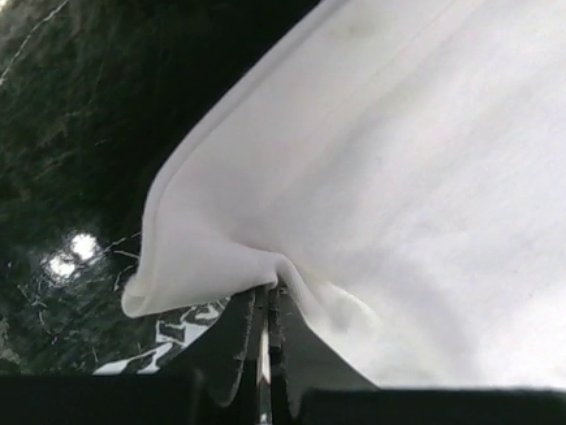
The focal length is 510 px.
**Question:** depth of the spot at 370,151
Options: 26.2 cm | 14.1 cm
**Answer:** 14.1 cm

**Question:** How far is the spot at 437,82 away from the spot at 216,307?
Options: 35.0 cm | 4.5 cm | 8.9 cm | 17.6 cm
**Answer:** 8.9 cm

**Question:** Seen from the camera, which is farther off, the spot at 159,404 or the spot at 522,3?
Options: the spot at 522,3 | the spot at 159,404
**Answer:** the spot at 522,3

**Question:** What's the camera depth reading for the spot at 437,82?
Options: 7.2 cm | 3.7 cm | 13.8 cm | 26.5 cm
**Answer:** 13.8 cm

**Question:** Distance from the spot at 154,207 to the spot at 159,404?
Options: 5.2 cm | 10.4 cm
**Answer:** 10.4 cm

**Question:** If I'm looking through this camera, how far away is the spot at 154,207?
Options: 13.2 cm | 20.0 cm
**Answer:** 13.2 cm

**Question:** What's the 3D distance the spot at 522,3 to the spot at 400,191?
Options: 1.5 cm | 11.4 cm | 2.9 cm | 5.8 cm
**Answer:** 5.8 cm

